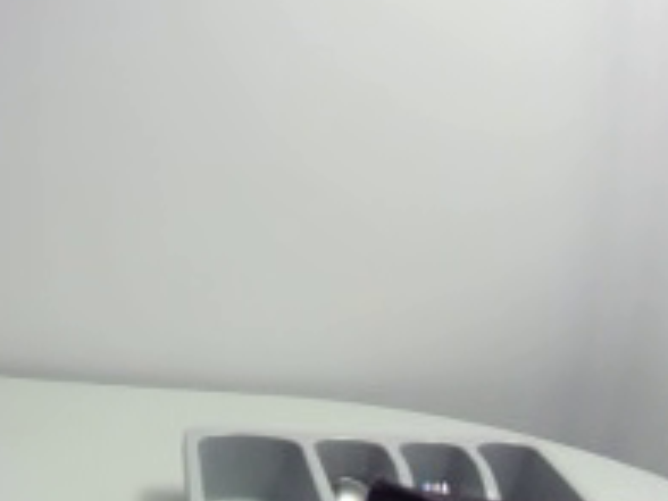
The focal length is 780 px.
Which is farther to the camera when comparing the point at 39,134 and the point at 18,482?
the point at 39,134

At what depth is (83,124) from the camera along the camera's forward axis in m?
0.73

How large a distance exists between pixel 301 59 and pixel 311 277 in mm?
225

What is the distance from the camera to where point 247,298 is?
0.80 metres

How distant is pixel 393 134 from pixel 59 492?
1.602 feet

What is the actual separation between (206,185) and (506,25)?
0.37 metres

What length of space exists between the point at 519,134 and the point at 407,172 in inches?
5.51

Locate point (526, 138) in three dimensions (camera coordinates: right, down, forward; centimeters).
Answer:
(21.8, -12.4, 84.3)

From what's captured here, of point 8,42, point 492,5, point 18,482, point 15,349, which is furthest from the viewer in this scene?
point 492,5

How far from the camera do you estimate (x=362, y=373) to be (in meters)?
0.85

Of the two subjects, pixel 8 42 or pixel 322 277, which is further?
pixel 322 277

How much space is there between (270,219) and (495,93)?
0.930 ft

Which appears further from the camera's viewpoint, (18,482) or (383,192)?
(383,192)

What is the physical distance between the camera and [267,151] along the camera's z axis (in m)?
0.78

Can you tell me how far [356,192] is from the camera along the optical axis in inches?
31.85

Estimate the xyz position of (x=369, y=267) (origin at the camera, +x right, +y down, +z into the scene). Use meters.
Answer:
(0.039, 0.018, 0.828)

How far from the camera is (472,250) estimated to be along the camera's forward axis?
0.85 m

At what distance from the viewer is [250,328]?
2.655ft

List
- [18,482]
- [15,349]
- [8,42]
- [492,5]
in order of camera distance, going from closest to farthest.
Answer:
[18,482], [8,42], [15,349], [492,5]

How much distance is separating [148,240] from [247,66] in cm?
20.3

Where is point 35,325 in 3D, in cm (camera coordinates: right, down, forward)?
(-30.6, 7.7, 75.5)

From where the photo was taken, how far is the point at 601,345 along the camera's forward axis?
35.99 inches

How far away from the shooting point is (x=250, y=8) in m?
0.75
